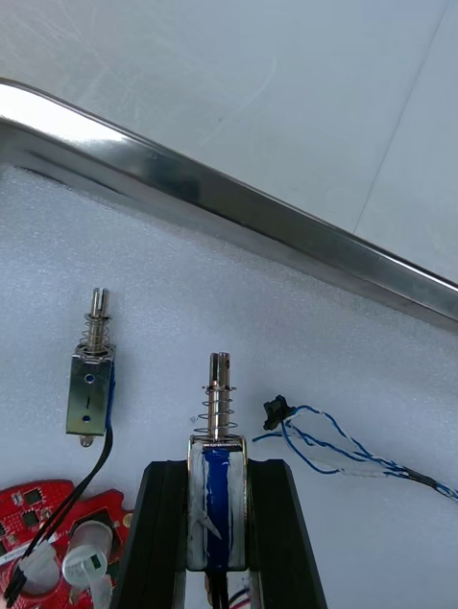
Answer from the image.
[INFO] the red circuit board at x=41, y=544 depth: 0.150 m.
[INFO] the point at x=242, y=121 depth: 0.139 m.
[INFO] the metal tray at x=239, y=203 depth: 0.116 m.
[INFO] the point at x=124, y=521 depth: 0.155 m.
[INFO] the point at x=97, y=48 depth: 0.124 m.
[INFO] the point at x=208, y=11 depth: 0.129 m.
